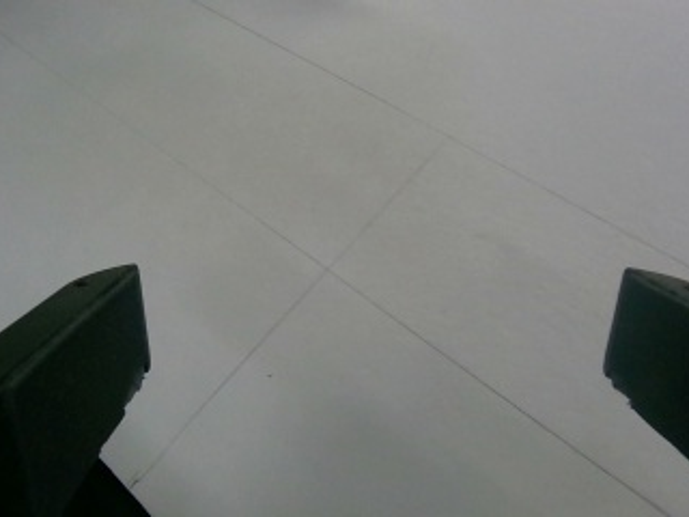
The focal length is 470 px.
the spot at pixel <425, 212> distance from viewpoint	211 millimetres
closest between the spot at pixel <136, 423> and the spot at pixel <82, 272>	the spot at pixel <136, 423>
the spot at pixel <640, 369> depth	87 millimetres
